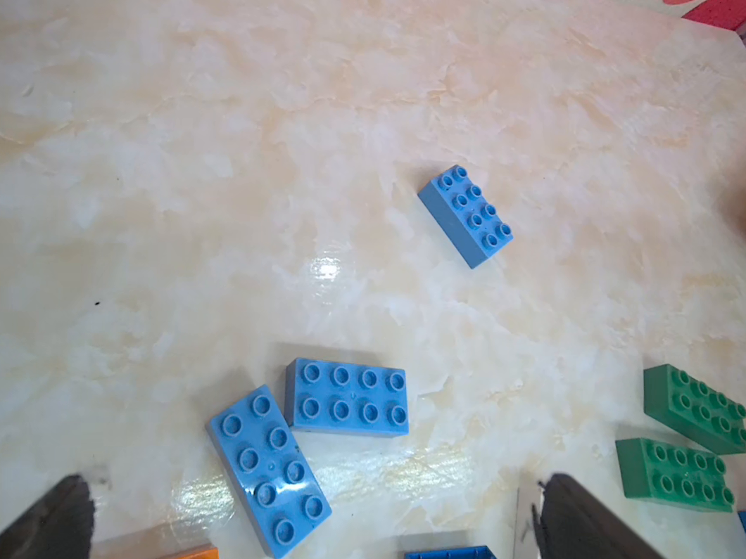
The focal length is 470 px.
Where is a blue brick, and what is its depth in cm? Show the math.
Position in the image: (283, 499)
Opposite edges: (238, 490), (303, 456)
Span in pixels = √((303 - 238)² + (490 - 456)²) = 73 px
Physical span ≈ 3.2 cm
Distance = focal length × physical span / span in pixels = 470 × 3.2 / 73 = 20.6 cm
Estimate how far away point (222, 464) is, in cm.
23.2
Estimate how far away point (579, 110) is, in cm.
45.8
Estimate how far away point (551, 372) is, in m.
0.316
